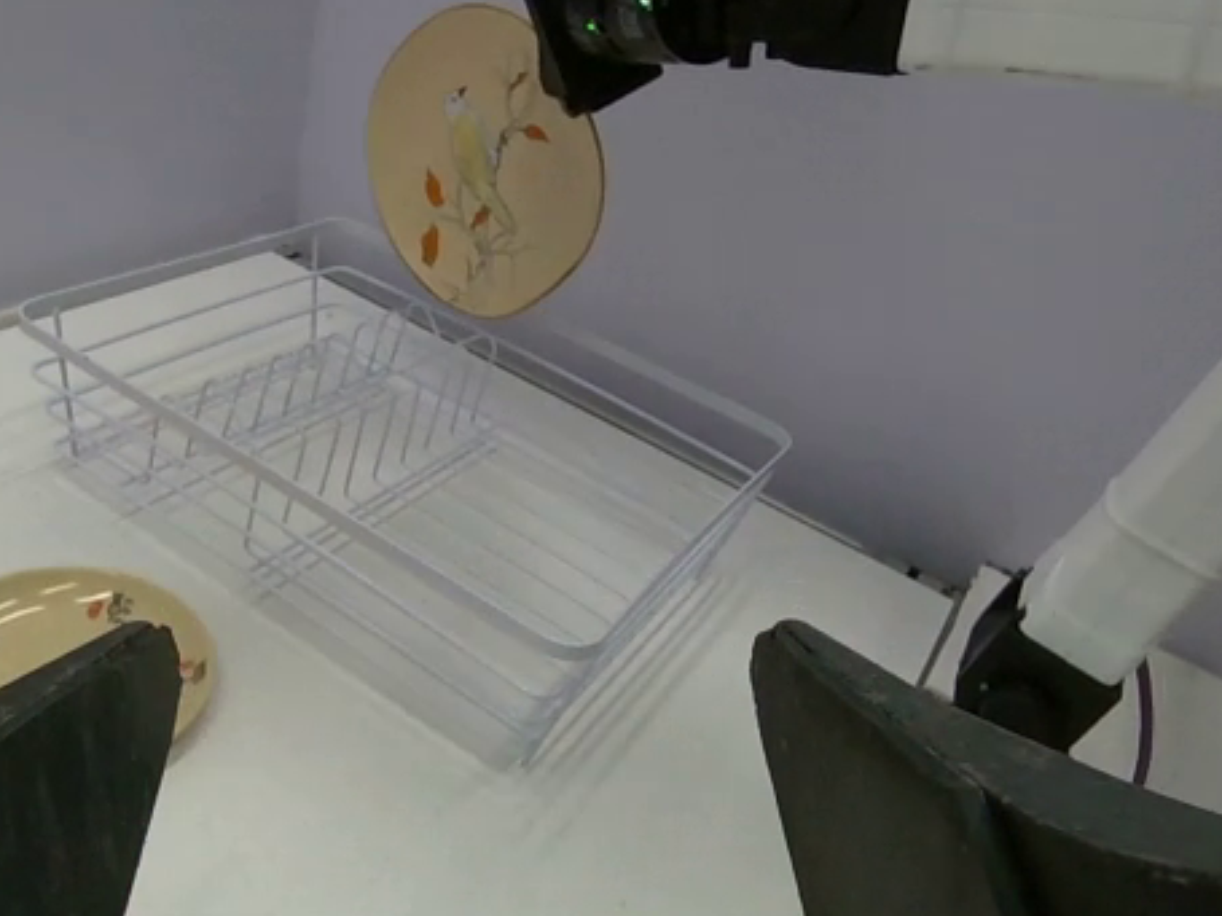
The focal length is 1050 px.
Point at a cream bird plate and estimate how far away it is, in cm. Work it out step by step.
Location: (487, 178)
Opposite edges: (404, 43), (557, 286)
Span in the image = √((557 − 404)² + (286 − 43)²) = 287 px
Physical span ≈ 19.4 cm
Distance from the camera = focal length × physical span ÷ span in the image = 1050 × 19.4 ÷ 287 = 71.0 cm
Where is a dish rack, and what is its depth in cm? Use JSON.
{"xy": [404, 468], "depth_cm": 76.7}
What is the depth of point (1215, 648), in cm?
76.8
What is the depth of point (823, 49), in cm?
44.2
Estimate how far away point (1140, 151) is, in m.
0.667
